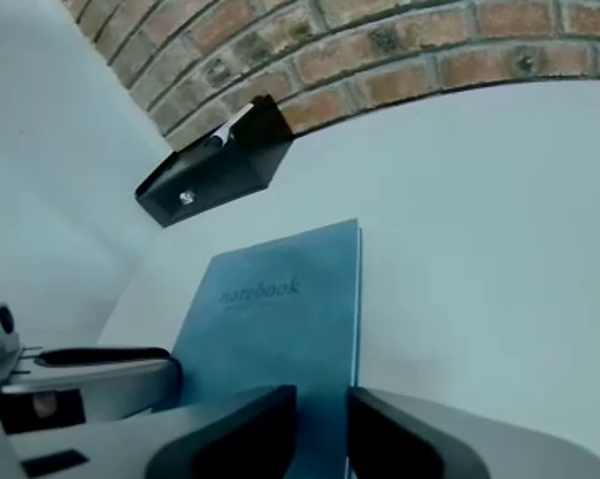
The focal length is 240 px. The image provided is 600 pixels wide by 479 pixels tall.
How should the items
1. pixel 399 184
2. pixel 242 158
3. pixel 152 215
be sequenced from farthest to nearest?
pixel 152 215, pixel 242 158, pixel 399 184

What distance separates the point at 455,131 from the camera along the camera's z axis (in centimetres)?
21.0

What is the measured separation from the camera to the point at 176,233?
0.374m

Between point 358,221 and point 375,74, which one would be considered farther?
point 375,74

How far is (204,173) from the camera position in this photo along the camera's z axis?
0.311 m

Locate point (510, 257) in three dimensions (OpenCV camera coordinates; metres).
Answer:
(0.114, 0.006, 0.104)

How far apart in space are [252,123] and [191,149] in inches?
6.77

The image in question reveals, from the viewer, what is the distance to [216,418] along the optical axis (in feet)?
0.215

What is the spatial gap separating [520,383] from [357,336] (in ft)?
0.267

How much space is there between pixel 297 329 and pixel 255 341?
0.029 metres

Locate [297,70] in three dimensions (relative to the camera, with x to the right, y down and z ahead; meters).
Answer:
(-0.008, -0.244, 0.322)

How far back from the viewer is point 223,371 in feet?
0.461

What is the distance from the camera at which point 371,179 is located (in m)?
0.215

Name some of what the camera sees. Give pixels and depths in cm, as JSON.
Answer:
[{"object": "notebook", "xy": [273, 292], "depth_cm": 16.0}]

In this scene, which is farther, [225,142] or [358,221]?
[225,142]

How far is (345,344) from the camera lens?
0.398 ft

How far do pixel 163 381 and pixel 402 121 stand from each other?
13.63 inches

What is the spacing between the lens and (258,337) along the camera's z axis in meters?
0.145
